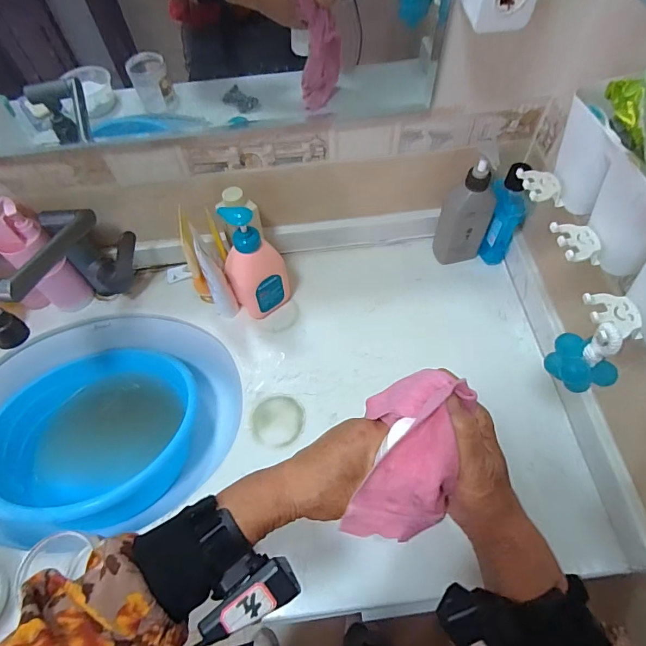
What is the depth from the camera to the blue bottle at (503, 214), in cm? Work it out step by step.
Opposite edges: (518, 162), (494, 265)
True size across the view ≈ 16.6 cm
Size in the image = √((518 − 494)² + (265 − 162)²) = 106 px
Focal length ≈ 420 px
Distance from the camera = focal length × true size / size in the image = 420 × 16.6 / 106 = 65.8 cm
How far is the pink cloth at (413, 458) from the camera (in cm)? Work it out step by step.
Opposite edges: (430, 369), (387, 539)
True size across the view ≈ 12.4 cm
Size in the image = √((430 − 387)² + (539 − 369)²) = 175 px
Distance from the camera = focal length × true size / size in the image = 420 × 12.4 / 175 = 29.8 cm
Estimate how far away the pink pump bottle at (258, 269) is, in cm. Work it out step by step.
Opposite edges: (218, 206), (267, 316)
True size across the view ≈ 17.6 cm
Size in the image = √((267 − 218)² + (316 − 206)²) = 120 px
Distance from the camera = focal length × true size / size in the image = 420 × 17.6 / 120 = 61.6 cm
